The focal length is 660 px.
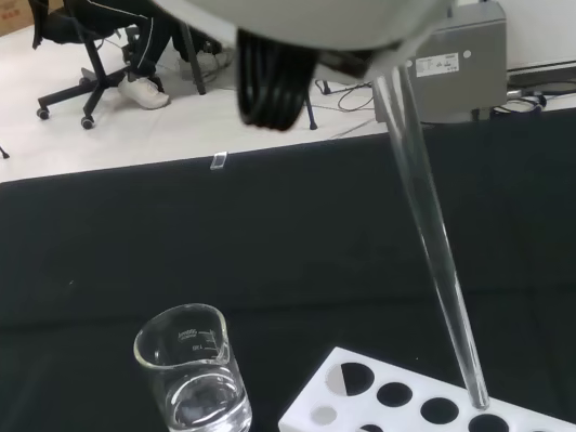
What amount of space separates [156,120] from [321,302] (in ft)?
8.71

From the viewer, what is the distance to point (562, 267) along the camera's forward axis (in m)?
0.61

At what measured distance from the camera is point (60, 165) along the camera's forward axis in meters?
2.93

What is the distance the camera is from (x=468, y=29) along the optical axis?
2.23 meters

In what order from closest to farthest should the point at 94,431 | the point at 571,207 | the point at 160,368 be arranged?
1. the point at 160,368
2. the point at 94,431
3. the point at 571,207

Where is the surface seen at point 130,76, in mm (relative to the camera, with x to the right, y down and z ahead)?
(-775, -688, 3259)

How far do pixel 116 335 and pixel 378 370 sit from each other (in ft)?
1.03

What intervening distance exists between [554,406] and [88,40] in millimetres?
3162

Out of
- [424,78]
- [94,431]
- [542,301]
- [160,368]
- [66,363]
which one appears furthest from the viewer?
[424,78]

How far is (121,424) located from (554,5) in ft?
7.70

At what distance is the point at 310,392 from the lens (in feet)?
1.36

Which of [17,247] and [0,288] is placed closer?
[0,288]

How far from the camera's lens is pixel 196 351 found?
51.9cm

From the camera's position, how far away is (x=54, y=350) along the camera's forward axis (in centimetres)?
63.8

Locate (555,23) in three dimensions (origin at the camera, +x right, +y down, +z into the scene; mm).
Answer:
(965, -696, 2445)

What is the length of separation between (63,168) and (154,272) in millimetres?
2346

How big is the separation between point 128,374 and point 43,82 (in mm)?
3775

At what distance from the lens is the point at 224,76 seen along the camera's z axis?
3.48 m

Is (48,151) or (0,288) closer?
(0,288)

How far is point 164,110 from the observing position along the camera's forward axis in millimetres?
3229

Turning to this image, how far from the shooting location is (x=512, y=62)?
2536 mm

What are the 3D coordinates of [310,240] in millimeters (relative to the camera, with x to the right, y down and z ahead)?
(24, 27, 716)

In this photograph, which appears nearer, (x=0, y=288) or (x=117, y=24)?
(x=0, y=288)
